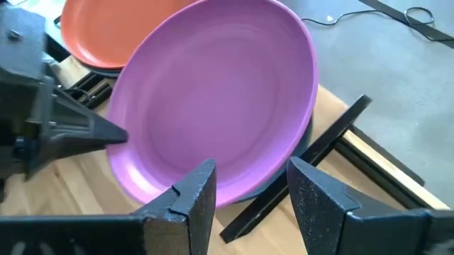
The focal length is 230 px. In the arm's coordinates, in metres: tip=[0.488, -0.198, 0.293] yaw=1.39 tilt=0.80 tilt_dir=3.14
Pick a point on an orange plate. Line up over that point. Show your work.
Orange plate: at (106, 25)
Where the gripper would land: (259, 184)
Error right in the image ≈ -0.205 m
Error up in the image ≈ 0.233 m
Image right, in the arm's axes = (cos(yaw), sin(yaw)) = (cos(1.39), sin(1.39)) = (0.180, 0.984)
Image up, in the arm's axes = (-sin(yaw), cos(yaw)) = (-0.984, 0.180)
Move = error right × image right + error up × image up = -0.205 × (0.180, 0.984) + 0.233 × (-0.984, 0.180) = (-0.266, -0.160) m
Target = tip + move = (0.488, -0.198) + (-0.266, -0.160) = (0.222, -0.358) m
Distance to move = √((-0.266)² + (-0.160)²) = 0.310 m
Lined up before moving (within 0.02 m)? 0.310 ≥ 0.02, so no
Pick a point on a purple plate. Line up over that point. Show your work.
Purple plate: at (213, 98)
Where the gripper would land: (259, 184)
Error right in the image ≈ -0.039 m
Error up in the image ≈ 0.081 m
Image right, in the arm's axes = (cos(yaw), sin(yaw)) = (cos(1.39), sin(1.39)) = (0.180, 0.984)
Image up, in the arm's axes = (-sin(yaw), cos(yaw)) = (-0.984, 0.180)
Move = error right × image right + error up × image up = -0.039 × (0.180, 0.984) + 0.081 × (-0.984, 0.180) = (-0.087, -0.024) m
Target = tip + move = (0.488, -0.198) + (-0.087, -0.024) = (0.401, -0.222) m
Distance to move = √((-0.087)² + (-0.024)²) = 0.090 m
Lined up before moving (within 0.02 m)? 0.090 ≥ 0.02, so no
